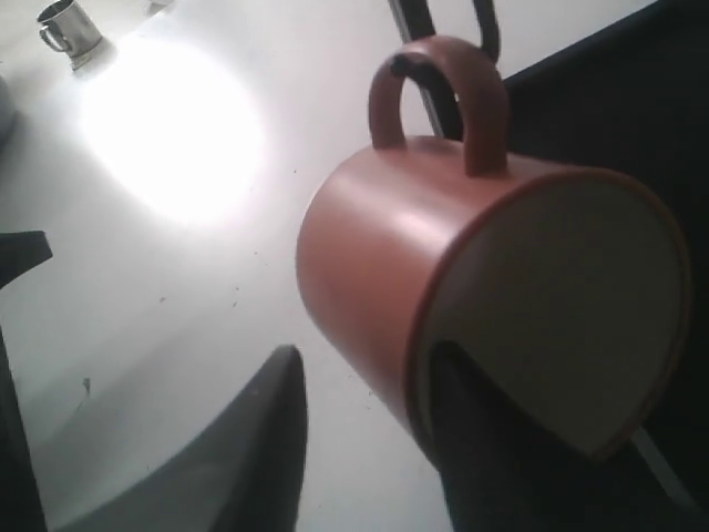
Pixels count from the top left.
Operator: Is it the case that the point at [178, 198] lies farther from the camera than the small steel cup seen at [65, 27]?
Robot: No
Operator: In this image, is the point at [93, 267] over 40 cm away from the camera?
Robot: Yes
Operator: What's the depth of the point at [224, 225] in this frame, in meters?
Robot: 0.560 m
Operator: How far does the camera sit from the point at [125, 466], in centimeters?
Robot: 42.0 cm
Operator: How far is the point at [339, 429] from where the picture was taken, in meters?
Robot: 0.382 m
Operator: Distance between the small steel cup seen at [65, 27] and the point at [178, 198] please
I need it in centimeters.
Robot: 55.7 cm
